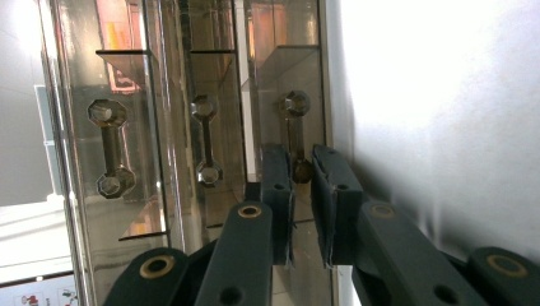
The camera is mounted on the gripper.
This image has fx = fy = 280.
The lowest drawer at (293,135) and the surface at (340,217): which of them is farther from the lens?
The lowest drawer at (293,135), by depth.
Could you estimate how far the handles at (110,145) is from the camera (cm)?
Depth: 8.6 cm.
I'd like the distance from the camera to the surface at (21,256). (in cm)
It's roughly 152.8 cm from the lens.
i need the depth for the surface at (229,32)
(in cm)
Roughly 9.5 cm.
